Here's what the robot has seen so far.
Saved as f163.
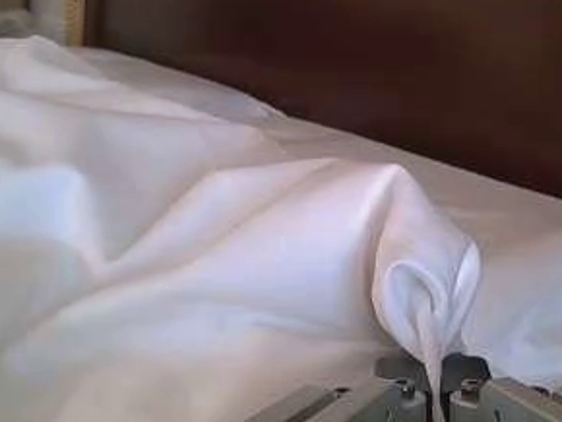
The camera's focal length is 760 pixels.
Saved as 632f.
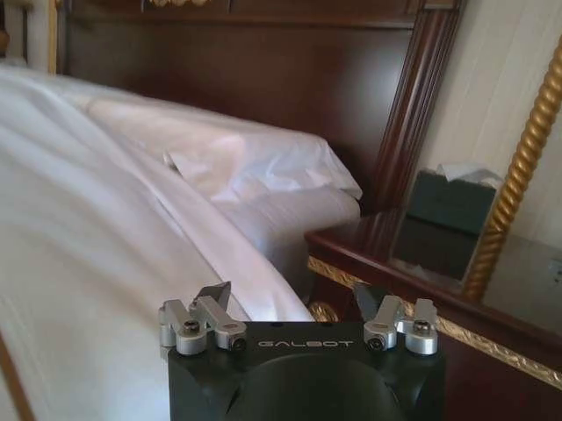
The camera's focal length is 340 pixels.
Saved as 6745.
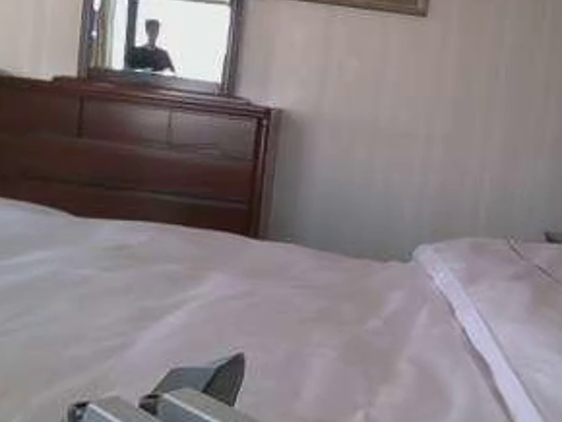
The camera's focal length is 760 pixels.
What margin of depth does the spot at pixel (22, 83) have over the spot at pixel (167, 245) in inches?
69.3 inches.
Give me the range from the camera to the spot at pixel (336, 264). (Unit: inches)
59.7 inches.
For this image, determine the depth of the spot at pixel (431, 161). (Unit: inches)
140.6 inches.
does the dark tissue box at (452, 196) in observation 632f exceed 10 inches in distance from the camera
Yes.
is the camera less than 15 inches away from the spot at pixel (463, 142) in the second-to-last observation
No.
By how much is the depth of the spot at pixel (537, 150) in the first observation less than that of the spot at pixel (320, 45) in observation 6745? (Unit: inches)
103.4 inches.
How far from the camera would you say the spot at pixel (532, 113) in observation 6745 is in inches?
137.6 inches.
